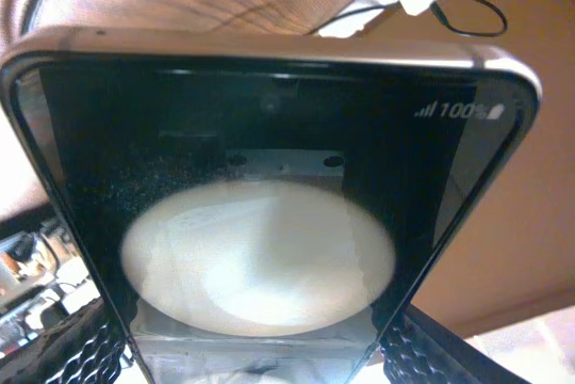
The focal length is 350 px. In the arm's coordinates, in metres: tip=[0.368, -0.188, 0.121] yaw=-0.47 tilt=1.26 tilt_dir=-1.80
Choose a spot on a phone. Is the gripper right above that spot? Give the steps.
Phone: at (266, 166)
Spot straight below the gripper: (255, 314)
Gap right in the picture: about 0.025 m
Gap up in the picture: about 0.030 m
Picture right, in the arm's axes = (cos(yaw), sin(yaw)) = (cos(-0.47), sin(-0.47)) = (0.892, -0.453)
Picture up, in the arm's axes = (-sin(yaw), cos(yaw)) = (0.453, 0.892)
Move = gap right * picture right + gap up * picture up = 0.025 * (0.892, -0.453) + 0.030 * (0.453, 0.892) = (0.036, 0.015) m
Goal = tip + move = (0.368, -0.188) + (0.036, 0.015) = (0.404, -0.173) m
Length of the move = sqrt(0.036^2 + 0.015^2) = 0.039 m
Lined up (within 0.02 m)? 0.039 >= 0.02, so no
